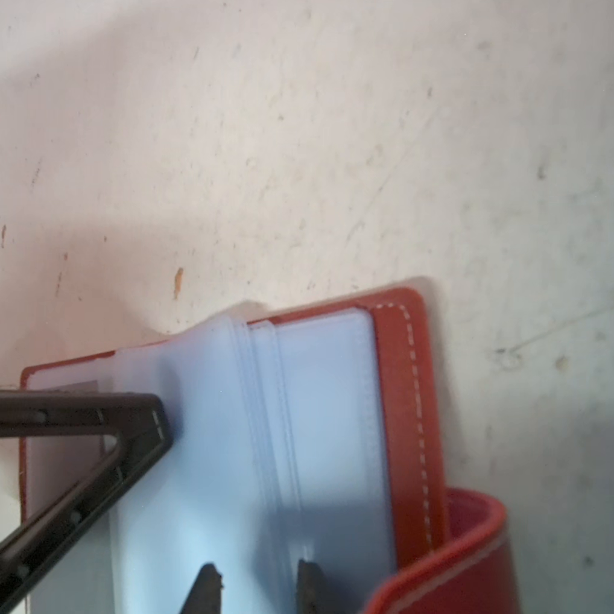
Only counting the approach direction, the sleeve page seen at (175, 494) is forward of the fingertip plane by 2.8 cm.
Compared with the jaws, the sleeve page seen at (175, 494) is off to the left.
